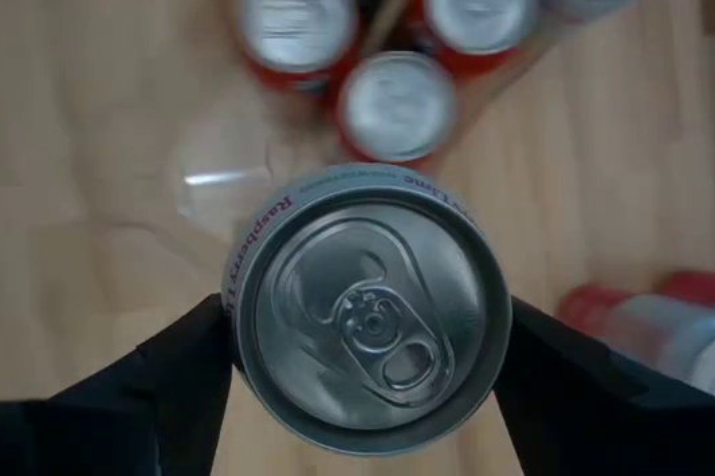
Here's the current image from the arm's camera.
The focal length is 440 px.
> which is nearer, the silver-grey soda can at (366, 294) or the red can at (298, 27)
silver-grey soda can
> In this image, is the silver-grey soda can at (366, 294) narrower than 20 millimeters? Write 1 for yes and 0 for no.
0
